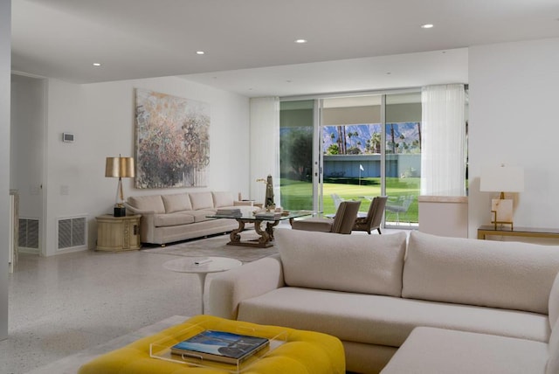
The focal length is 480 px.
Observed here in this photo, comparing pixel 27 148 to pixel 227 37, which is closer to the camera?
pixel 227 37

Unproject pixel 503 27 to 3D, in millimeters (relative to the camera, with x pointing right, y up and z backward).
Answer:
(2138, 1521, -4594)

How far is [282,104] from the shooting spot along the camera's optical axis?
463 inches

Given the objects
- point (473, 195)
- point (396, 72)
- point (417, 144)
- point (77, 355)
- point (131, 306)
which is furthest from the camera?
point (417, 144)

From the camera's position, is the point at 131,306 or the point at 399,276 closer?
the point at 399,276

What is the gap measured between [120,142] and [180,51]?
3.04 m

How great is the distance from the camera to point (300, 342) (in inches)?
88.0

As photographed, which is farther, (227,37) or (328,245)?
(227,37)

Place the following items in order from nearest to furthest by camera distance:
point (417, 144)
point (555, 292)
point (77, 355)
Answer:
point (555, 292), point (77, 355), point (417, 144)

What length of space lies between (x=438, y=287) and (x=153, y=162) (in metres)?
6.65

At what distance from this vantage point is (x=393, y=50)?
5.59 m

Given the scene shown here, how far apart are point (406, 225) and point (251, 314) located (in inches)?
325

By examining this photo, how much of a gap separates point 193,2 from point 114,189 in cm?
483

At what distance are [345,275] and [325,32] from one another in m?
2.72

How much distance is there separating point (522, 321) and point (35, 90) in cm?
698

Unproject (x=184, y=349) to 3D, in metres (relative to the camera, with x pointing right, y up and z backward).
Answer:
(-0.41, -0.71, -2.10)

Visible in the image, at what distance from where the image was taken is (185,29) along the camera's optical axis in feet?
15.6

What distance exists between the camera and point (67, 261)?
6.53 metres

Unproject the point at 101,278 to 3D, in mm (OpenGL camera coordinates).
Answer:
(-2022, -1038, -5477)

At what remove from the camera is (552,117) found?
491cm

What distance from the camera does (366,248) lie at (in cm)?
323

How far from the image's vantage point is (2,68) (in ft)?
10.9

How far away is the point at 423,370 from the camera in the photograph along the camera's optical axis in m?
1.90
